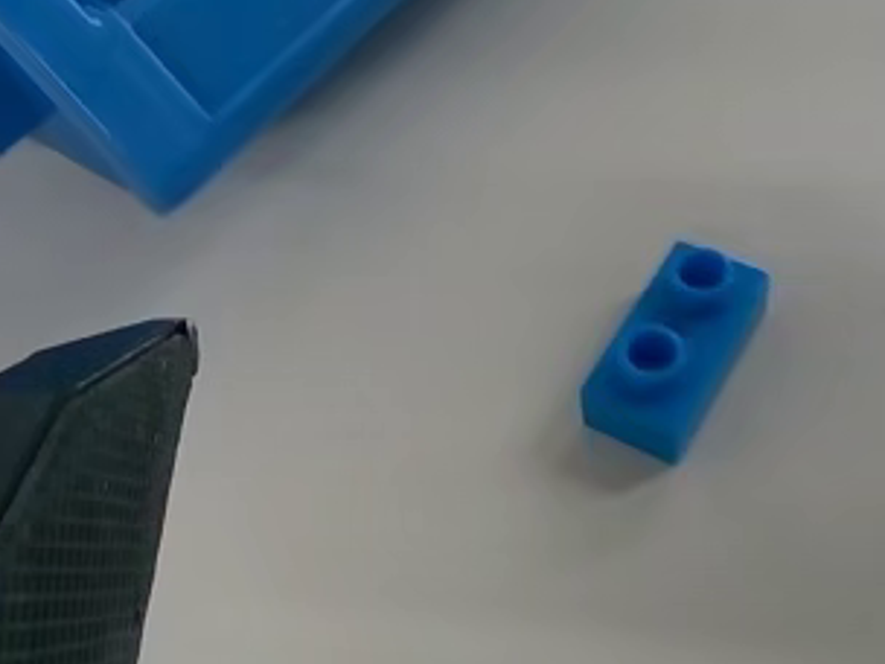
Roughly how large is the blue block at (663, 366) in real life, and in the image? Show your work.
True size ≈ 3.2 cm
Edge pixels: (620, 442), (726, 258)
Size in the image = sqrt((726 - 620)^2 + (442 - 258)^2) = 212 px
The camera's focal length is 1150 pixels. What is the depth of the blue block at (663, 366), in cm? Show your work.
Distance = focal length * true size / size in the image = 1150 * 3.2 / 212 = 17.4 cm
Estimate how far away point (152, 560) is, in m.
0.09
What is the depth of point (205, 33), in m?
0.18
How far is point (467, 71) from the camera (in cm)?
22.4
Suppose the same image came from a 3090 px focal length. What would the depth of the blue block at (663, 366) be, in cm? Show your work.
Distance = focal length * true size / size in the image = 3090 * 3.2 / 212 = 46.6 cm
